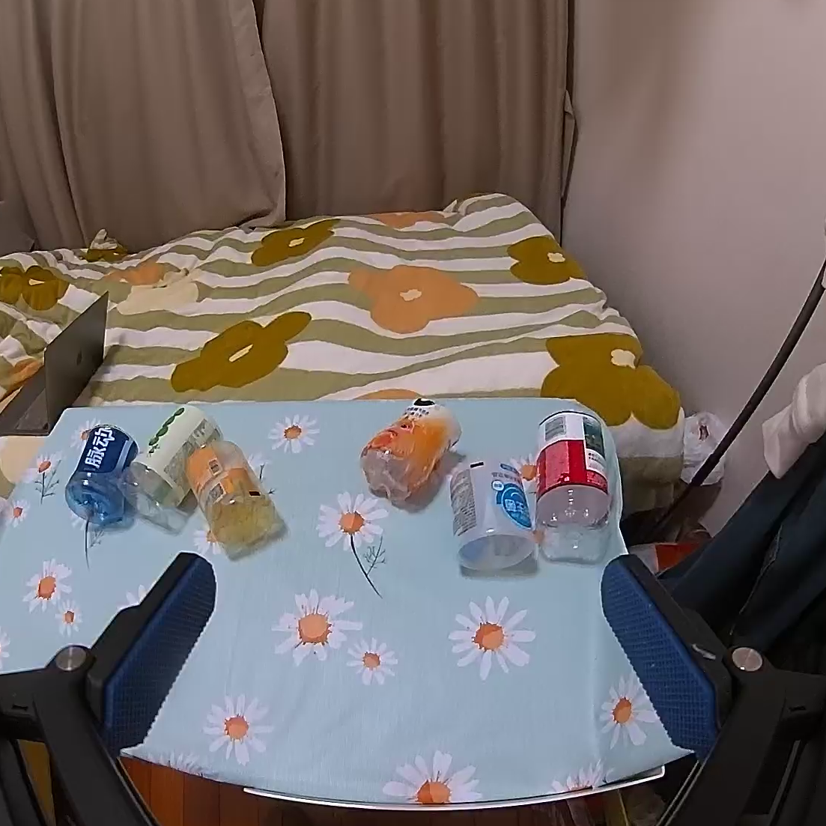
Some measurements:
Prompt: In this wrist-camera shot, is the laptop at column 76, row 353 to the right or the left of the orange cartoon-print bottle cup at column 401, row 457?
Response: left

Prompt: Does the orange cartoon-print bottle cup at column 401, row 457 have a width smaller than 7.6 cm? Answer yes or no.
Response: yes

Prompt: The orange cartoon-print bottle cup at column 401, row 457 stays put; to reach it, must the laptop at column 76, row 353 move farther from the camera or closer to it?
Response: closer

